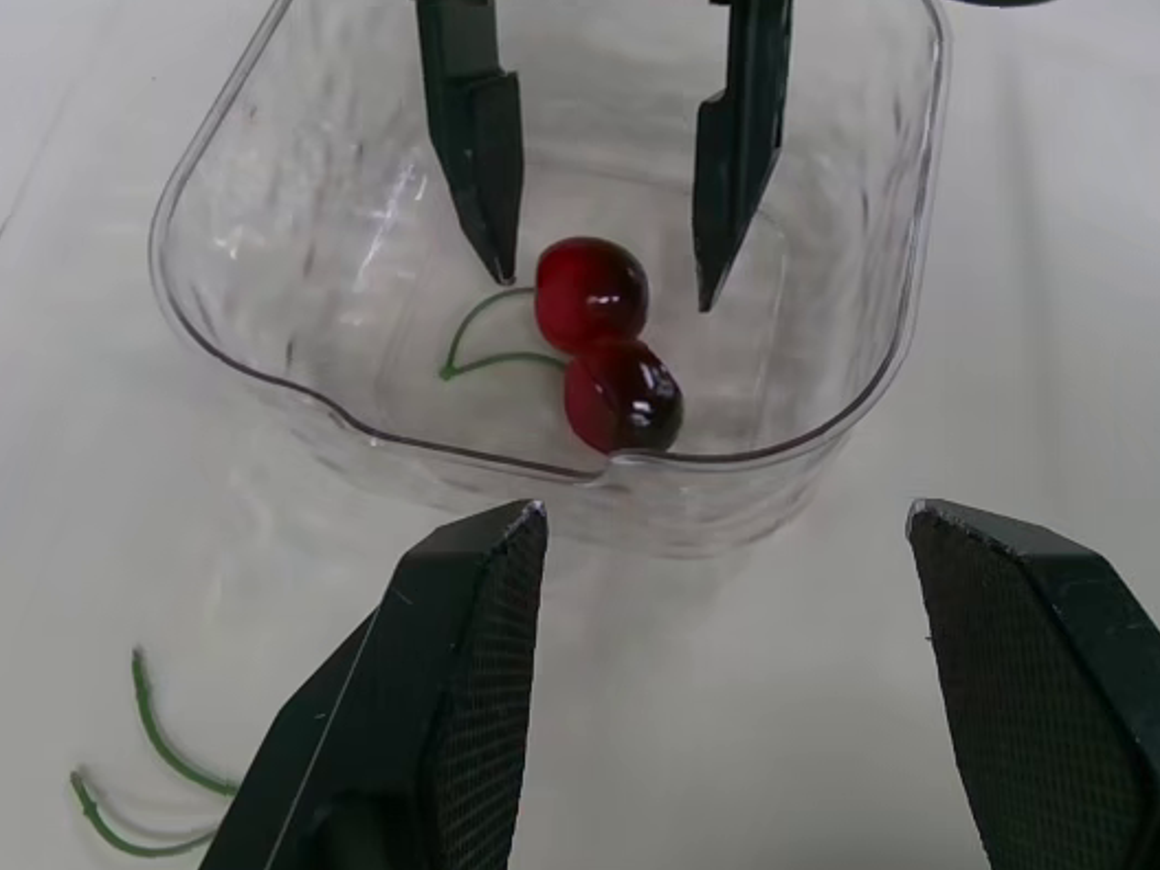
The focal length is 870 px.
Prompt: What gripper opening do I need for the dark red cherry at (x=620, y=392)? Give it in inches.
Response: 1.2in

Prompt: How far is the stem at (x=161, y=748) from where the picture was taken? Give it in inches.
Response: 7.7in

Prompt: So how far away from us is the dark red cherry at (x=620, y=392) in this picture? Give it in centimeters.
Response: 21.2cm

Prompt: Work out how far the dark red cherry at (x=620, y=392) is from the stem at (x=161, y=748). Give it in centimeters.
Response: 13.4cm

